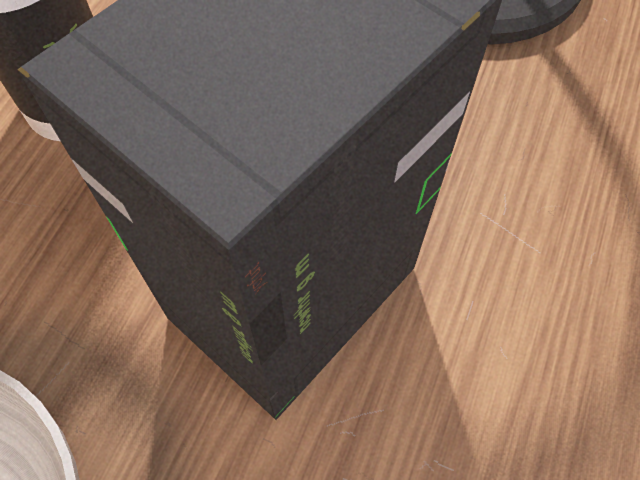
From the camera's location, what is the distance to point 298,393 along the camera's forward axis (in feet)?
0.88

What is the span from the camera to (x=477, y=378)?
0.903 feet

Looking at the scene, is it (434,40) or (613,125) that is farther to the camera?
(613,125)

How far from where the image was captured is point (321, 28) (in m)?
0.15

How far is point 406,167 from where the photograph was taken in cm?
18.3

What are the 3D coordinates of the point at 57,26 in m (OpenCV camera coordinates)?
(-0.111, -0.090, 0.272)

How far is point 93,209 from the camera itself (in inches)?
12.29

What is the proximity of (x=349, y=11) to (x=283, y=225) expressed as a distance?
0.05 metres

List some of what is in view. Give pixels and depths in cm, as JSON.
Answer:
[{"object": "box", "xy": [266, 159], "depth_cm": 13.1}]

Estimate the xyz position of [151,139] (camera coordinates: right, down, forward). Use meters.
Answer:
(-0.035, -0.021, 0.133)

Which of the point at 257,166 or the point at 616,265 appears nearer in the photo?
the point at 257,166

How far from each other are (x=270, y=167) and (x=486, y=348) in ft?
0.60

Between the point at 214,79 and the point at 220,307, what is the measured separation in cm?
6.2

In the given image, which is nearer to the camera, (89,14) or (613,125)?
(89,14)

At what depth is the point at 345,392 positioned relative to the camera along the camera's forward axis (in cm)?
27.2

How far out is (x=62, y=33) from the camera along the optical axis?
0.28 metres

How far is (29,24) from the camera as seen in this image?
263 millimetres
